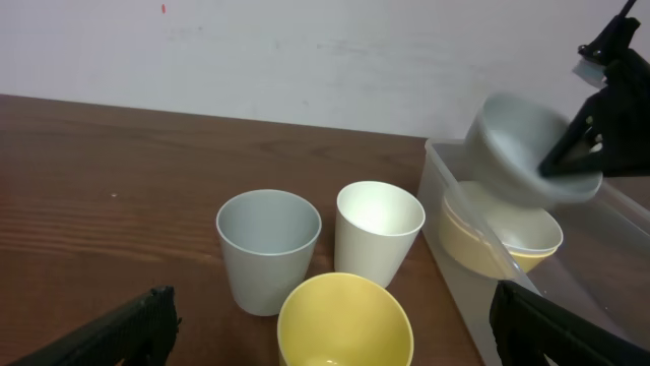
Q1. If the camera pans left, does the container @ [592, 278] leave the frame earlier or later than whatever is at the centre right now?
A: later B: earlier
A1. B

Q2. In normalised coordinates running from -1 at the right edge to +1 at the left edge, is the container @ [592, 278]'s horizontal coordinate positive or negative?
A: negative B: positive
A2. A

